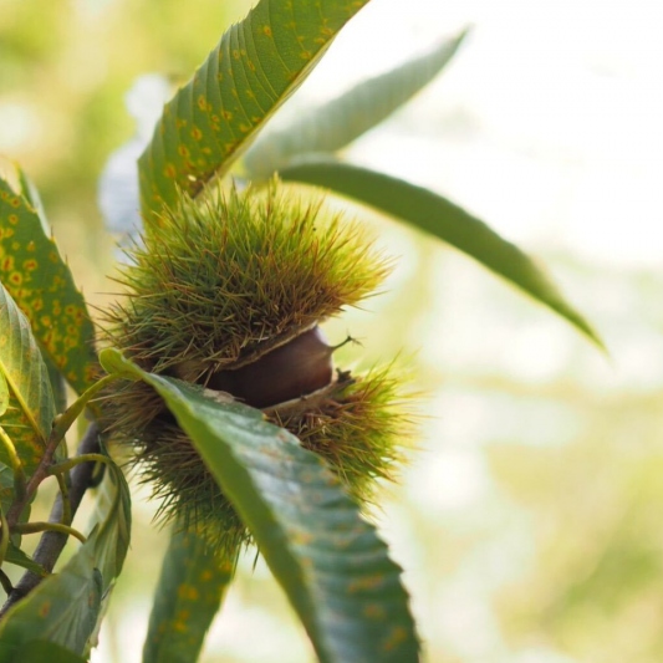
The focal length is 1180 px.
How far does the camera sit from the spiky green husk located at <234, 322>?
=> 0.303m.
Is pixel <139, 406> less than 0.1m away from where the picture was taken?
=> Nope.
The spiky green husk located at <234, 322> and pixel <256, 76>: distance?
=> 0.062m.
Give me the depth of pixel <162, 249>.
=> 0.311m.
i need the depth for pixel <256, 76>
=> 0.293m.
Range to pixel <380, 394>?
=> 0.328m.
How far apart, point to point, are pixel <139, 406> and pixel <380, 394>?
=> 0.070m.
